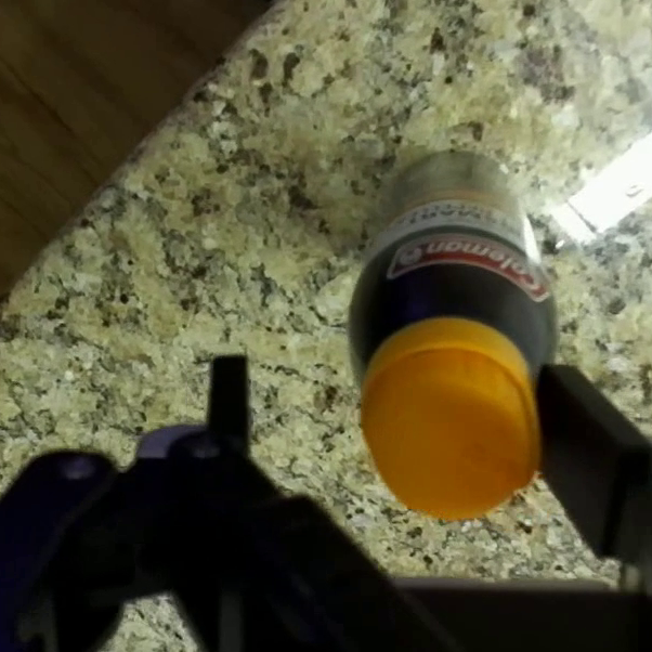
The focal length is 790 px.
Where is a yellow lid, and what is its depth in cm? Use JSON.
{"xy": [452, 427], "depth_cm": 14.7}
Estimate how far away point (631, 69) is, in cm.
29.6
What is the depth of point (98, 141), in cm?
124.5
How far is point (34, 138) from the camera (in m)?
1.26
